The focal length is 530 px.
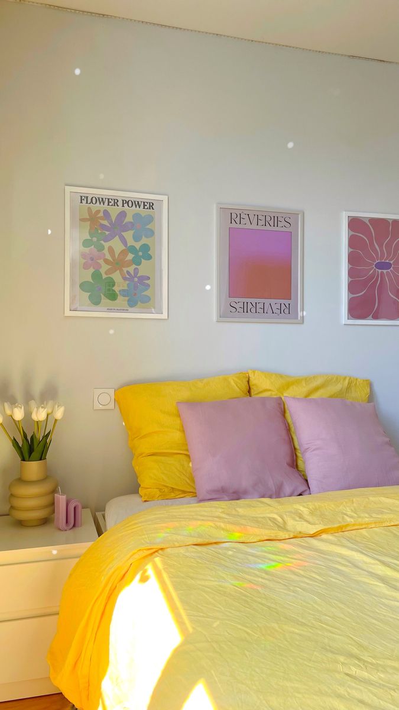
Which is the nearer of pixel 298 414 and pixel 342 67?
pixel 298 414

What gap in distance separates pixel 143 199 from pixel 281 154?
746 mm

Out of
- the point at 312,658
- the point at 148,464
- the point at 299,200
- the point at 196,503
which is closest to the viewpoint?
the point at 312,658

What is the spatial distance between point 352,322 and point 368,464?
2.82 feet

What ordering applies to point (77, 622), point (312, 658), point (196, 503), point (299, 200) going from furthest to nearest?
point (299, 200) → point (196, 503) → point (77, 622) → point (312, 658)

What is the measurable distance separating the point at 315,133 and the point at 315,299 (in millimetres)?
835

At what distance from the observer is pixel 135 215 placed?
94.0 inches

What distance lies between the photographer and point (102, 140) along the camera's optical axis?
2.35 meters

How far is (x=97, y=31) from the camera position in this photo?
235 centimetres

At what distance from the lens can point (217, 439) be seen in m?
2.05

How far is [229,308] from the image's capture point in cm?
251

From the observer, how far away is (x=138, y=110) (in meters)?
2.40

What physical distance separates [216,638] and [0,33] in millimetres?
2423

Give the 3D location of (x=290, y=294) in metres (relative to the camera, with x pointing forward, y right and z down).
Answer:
(2.61, 0.45, -0.30)

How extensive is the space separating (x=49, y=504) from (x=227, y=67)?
213cm

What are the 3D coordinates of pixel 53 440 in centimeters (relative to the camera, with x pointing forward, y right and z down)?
(228, -63, 37)

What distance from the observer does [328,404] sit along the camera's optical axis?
224 centimetres

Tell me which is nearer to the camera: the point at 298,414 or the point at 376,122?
the point at 298,414

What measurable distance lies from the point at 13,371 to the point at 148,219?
0.90 meters

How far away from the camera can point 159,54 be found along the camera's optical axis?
2.43m

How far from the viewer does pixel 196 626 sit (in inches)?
41.1

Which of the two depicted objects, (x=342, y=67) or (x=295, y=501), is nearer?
(x=295, y=501)

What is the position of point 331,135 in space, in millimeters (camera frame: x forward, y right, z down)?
(2688, 672, -1112)
